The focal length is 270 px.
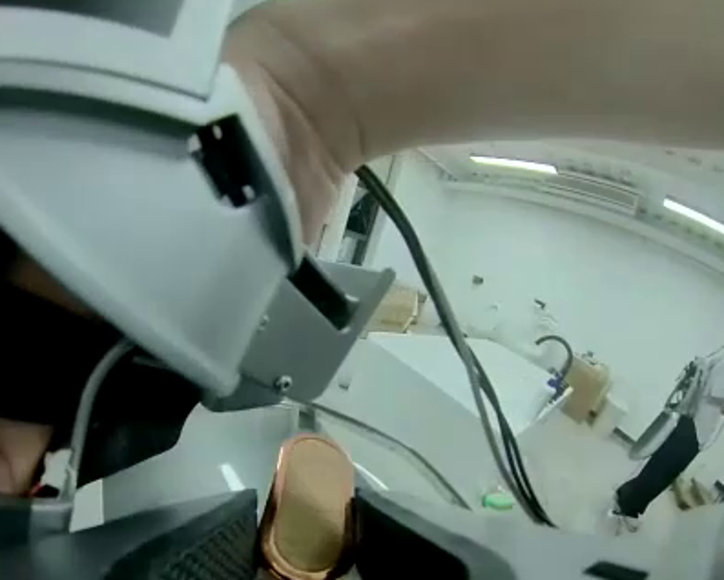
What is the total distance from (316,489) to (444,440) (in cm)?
96.0

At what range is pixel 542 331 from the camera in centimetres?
393.3

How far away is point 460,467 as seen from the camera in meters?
0.797

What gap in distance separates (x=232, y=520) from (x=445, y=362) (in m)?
1.259

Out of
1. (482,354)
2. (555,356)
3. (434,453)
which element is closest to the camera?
(434,453)

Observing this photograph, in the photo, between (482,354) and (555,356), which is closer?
(482,354)

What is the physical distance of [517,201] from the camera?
4462 millimetres

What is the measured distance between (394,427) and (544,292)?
4.016 metres

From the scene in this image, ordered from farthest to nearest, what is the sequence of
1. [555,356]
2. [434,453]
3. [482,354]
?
[555,356], [482,354], [434,453]

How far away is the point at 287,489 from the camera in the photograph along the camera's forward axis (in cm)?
6.6

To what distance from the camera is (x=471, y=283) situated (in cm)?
486.7

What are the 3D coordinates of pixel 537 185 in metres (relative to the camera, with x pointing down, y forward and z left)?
(-1.646, 4.005, -2.632)

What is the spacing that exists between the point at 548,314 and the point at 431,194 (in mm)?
2713

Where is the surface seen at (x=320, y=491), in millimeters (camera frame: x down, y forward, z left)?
(61, 69, 11)

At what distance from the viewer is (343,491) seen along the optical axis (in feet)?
0.235

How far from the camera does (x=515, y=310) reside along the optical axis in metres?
4.292

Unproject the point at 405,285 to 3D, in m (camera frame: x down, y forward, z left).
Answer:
(-0.058, 3.303, -0.509)

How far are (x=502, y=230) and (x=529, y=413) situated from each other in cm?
429.7

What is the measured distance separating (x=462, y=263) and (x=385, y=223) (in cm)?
159.2

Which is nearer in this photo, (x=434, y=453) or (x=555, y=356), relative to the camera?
(x=434, y=453)

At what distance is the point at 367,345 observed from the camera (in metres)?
1.204

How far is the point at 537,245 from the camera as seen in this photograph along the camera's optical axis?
4.177 metres
